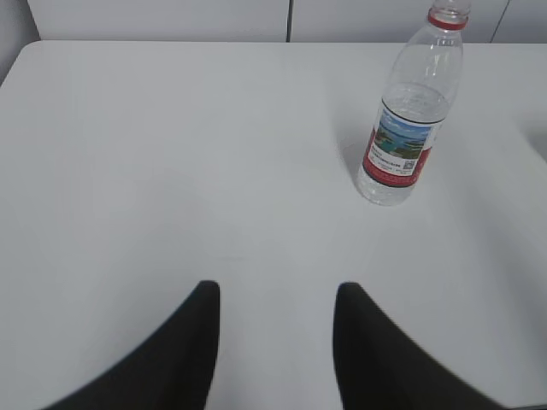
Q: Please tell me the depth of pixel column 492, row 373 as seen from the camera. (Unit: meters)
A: 0.347 m
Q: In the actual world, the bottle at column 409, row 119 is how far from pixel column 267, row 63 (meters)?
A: 0.335 m
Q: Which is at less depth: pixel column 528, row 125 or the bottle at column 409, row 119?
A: The bottle at column 409, row 119
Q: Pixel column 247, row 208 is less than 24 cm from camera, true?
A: No
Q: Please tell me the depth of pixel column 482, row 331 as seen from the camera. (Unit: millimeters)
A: 372 mm
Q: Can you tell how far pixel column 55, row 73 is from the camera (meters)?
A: 0.606 m
